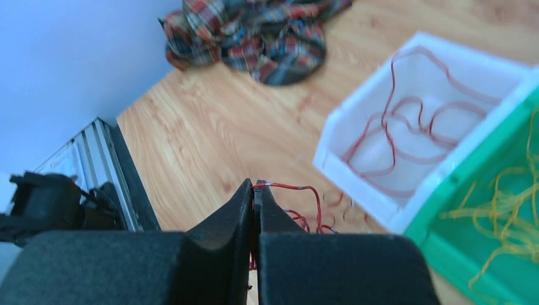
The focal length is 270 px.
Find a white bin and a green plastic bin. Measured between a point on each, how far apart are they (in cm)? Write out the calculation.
White bin: at (452, 77), depth ≈ 28.5 cm
Green plastic bin: at (504, 146), depth ≈ 22.0 cm
Gap in the image plane ≈ 7.3 cm
Depth gap = 28.5 − 22.0 = 6.5 cm
Distance = √(gap in the image plane² + depth gap²) = √(7.3² + 6.5²) = 9.8 cm
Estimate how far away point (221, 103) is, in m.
0.48
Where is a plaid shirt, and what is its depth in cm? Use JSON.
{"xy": [260, 35], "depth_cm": 45.6}
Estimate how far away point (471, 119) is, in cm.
30.0
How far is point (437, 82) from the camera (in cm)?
30.8
